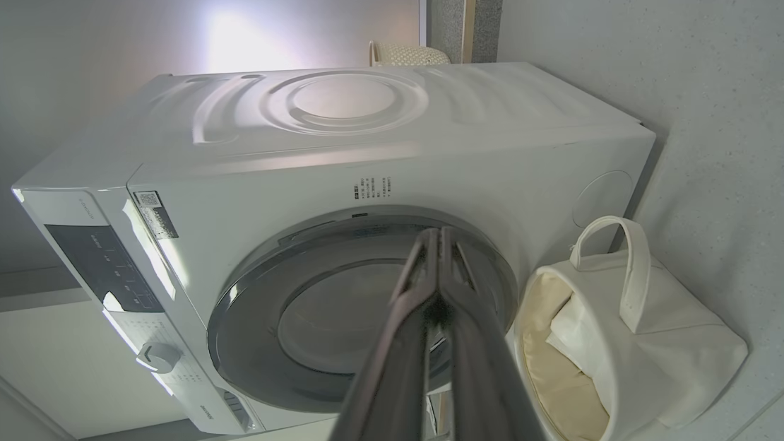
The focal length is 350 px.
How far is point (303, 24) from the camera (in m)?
1.02
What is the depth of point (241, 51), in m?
1.01
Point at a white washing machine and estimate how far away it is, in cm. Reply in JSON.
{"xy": [233, 206], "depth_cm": 36.7}
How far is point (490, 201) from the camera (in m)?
0.46
